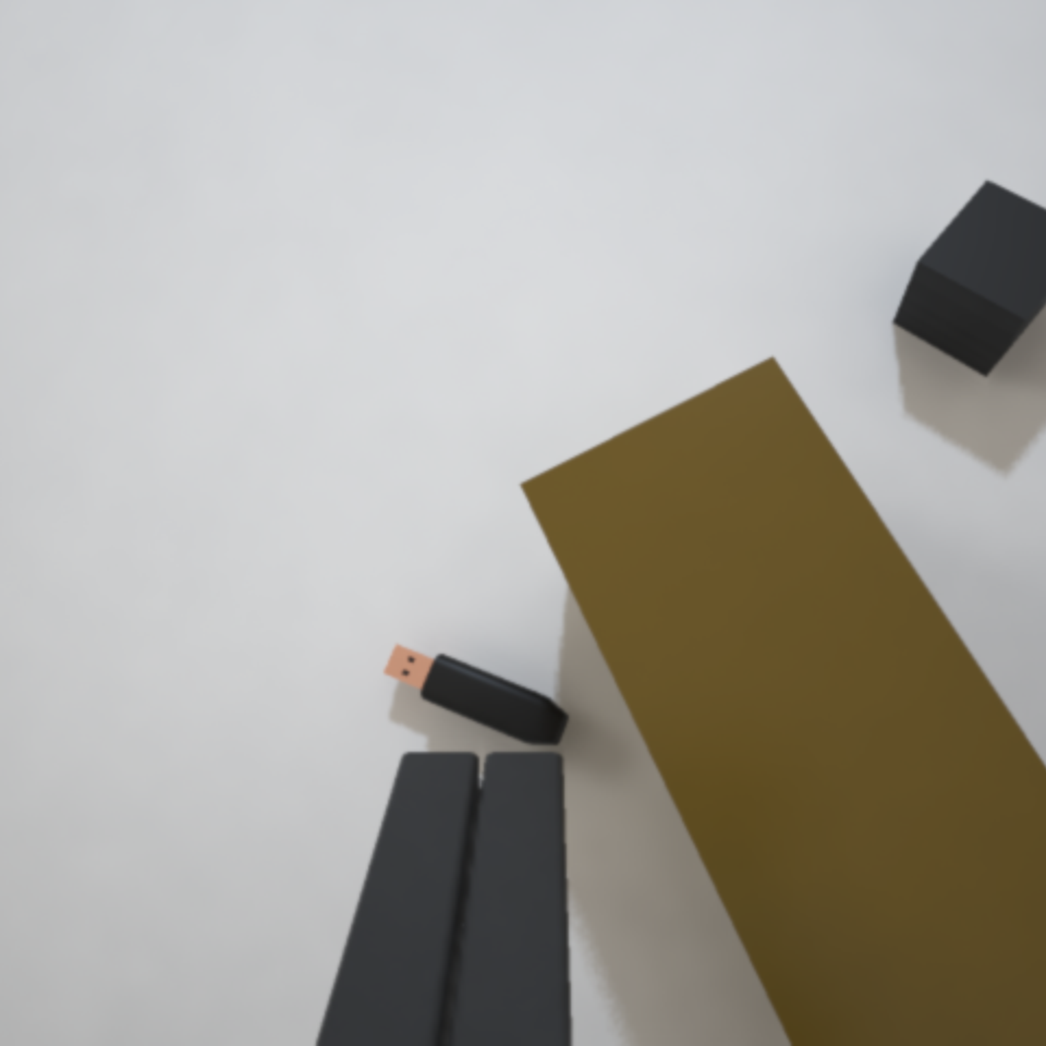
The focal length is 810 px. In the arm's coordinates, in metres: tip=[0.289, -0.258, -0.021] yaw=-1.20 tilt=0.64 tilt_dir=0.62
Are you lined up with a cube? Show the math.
Cube: pixel (990, 275)
Spot straight below the gripper: (565, 776)
Offset right in the image ≈ 0.104 m
Offset up in the image ≈ 0.111 m
Image right, in the arm's axes = (cos(yaw), sin(yaw)) = (cos(-1.20), sin(-1.20)) = (0.362, -0.932)
Image up, in the arm's axes = (-sin(yaw), cos(yaw)) = (0.932, 0.362)
Move = offset right × image right + offset up × image up = 0.104 × (0.362, -0.932) + 0.111 × (0.932, 0.362) = (0.141, -0.057) m
Target = tip + move = (0.289, -0.258) + (0.141, -0.057) = (0.430, -0.315) m
Length of the move = √(0.141² + (-0.057)²) = 0.152 m
Lined up (within 0.02 m)? 0.152 ≥ 0.02, so no
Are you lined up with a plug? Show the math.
Plug: pixel (480, 696)
Spot straight below the gripper: (565, 776)
Offset right in the image ≈ -0.018 m
Offset up in the image ≈ 0.019 m
Image right, in the arm's axes = (cos(yaw), sin(yaw)) = (cos(-1.20), sin(-1.20)) = (0.362, -0.932)
Image up, in the arm's axes = (-sin(yaw), cos(yaw)) = (0.932, 0.362)
Move = offset right × image right + offset up × image up = -0.018 × (0.362, -0.932) + 0.019 × (0.932, 0.362) = (0.011, 0.024) m
Target = tip + move = (0.289, -0.258) + (0.011, 0.024) = (0.300, -0.234) m
Length of the move = √(0.011² + 0.024²) = 0.026 m
Lined up (within 0.02 m)? 0.026 ≥ 0.02, so no
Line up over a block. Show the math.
Block: pixel (844, 746)
Spot straight below the gripper: (565, 776)
Offset right in the image ≈ 0.056 m
Offset up in the image ≈ 0.005 m
Image right, in the arm's axes = (cos(yaw), sin(yaw)) = (cos(-1.20), sin(-1.20)) = (0.362, -0.932)
Image up, in the arm's axes = (-sin(yaw), cos(yaw)) = (0.932, 0.362)
Move = offset right × image right + offset up × image up = 0.056 × (0.362, -0.932) + 0.005 × (0.932, 0.362) = (0.025, -0.050) m
Target = tip + move = (0.289, -0.258) + (0.025, -0.050) = (0.314, -0.308) m
Length of the move = √(0.025² + (-0.050)²) = 0.056 m
Lined up before the move (within 0.02 m)? 0.056 ≥ 0.02, so no
